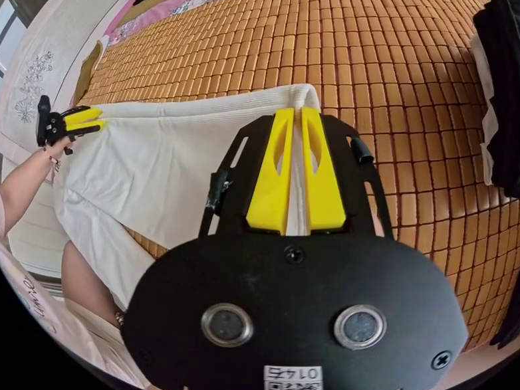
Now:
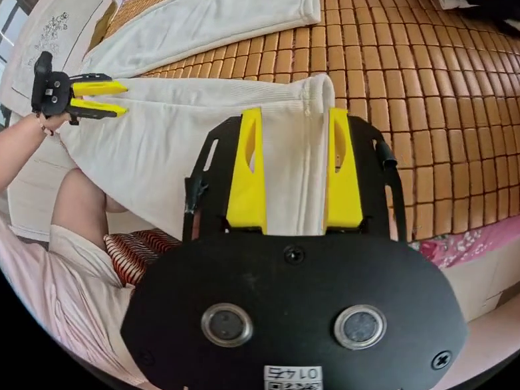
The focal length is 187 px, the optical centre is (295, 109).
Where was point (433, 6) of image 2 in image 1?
[474, 174]
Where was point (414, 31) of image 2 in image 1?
[442, 229]
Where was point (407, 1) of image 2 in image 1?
[445, 172]
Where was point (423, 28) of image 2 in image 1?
[453, 222]
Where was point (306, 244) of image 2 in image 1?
on the gripper
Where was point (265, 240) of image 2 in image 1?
on the gripper
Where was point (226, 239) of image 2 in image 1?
on the gripper
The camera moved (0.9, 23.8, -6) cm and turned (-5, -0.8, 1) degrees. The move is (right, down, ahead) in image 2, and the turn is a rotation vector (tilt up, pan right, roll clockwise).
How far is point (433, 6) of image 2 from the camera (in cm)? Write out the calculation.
Same point in image 1: (474, 174)
Lens distortion: too large to triangulate
Depth by eye ≈ 23.3 cm
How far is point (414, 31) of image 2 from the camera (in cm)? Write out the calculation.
Same point in image 1: (442, 229)
Lens distortion: too large to triangulate
Depth by eye ≈ 22.3 cm
